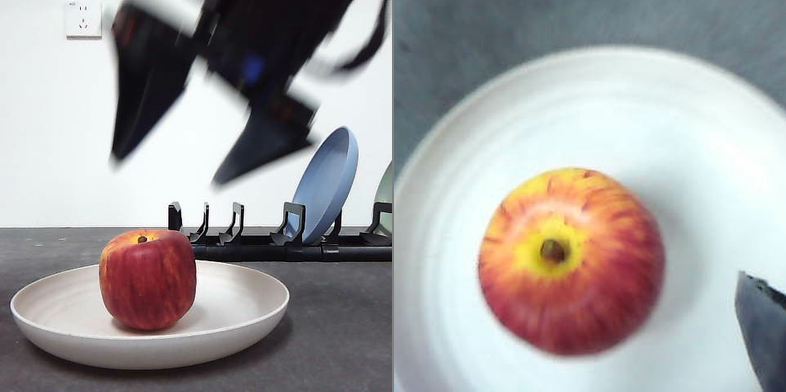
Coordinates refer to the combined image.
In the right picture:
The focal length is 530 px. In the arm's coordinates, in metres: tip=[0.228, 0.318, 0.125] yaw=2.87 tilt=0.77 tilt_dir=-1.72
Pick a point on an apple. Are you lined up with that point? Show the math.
Apple: at (571, 257)
Going straight down, the gripper lands at: (592, 338)
Error right in the picture: about -0.003 m
Error up in the picture: about 0.018 m
Picture right, in the arm's axes = (cos(yaw), sin(yaw)) = (cos(2.87), sin(2.87)) = (-0.963, 0.268)
Picture up, in the arm's axes = (-sin(yaw), cos(yaw)) = (-0.268, -0.963)
Move = error right * picture right + error up * picture up = -0.003 * (-0.963, 0.268) + 0.018 * (-0.268, -0.963) = (-0.002, -0.018) m
Target = tip + move = (0.228, 0.318) + (-0.002, -0.018) = (0.226, 0.300) m
Length of the move = sqrt((-0.002)^2 + (-0.018)^2) = 0.018 m
Lined up (within 0.02 m)? 0.018 < 0.02, so yes
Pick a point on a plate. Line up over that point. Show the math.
Plate: at (745, 173)
Going straight down, the gripper lands at: (592, 338)
Error right in the picture: about 0.071 m
Error up in the picture: about 0.070 m
Picture right, in the arm's axes = (cos(yaw), sin(yaw)) = (cos(2.87), sin(2.87)) = (-0.963, 0.268)
Picture up, in the arm's axes = (-sin(yaw), cos(yaw)) = (-0.268, -0.963)
Move = error right * picture right + error up * picture up = 0.071 * (-0.963, 0.268) + 0.070 * (-0.268, -0.963) = (-0.087, -0.048) m
Target = tip + move = (0.228, 0.318) + (-0.087, -0.048) = (0.141, 0.270) m
Length of the move = sqrt((-0.087)^2 + (-0.048)^2) = 0.099 m
Already lined up (within 0.02 m)? 0.099 >= 0.02, so no
